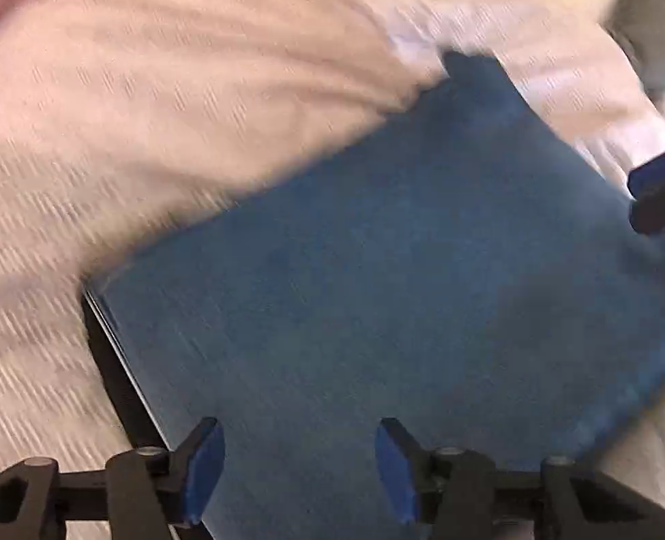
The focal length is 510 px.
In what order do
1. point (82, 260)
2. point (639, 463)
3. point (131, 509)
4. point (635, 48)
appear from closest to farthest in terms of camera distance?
point (131, 509) < point (639, 463) < point (82, 260) < point (635, 48)

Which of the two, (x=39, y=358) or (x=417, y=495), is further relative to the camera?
(x=39, y=358)

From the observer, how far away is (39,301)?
12.45 inches

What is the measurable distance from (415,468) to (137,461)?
5.9 cm

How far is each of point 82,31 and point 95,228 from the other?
224mm

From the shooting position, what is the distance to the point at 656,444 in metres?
0.241

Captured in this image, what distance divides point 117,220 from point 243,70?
16.9cm

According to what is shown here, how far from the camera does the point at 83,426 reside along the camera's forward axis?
28.2cm

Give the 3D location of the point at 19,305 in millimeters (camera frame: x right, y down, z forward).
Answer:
(-222, 21, 314)

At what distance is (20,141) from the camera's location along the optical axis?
14.24 inches

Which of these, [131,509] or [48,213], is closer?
[131,509]

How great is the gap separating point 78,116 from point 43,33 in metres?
0.135

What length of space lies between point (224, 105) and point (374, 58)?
145 millimetres

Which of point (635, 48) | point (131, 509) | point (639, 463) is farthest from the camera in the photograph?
point (635, 48)

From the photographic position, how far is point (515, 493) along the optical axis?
8.9 cm

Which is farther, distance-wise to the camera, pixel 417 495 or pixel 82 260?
pixel 82 260

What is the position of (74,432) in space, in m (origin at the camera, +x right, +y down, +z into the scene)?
(-0.162, 0.100, 0.279)

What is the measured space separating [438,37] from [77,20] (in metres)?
0.356

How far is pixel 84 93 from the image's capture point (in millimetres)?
385

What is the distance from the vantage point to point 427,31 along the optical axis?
0.462 m

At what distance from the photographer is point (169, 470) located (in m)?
0.099

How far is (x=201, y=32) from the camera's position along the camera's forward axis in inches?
16.65

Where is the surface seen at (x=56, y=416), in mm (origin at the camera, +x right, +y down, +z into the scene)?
(-177, 92, 284)
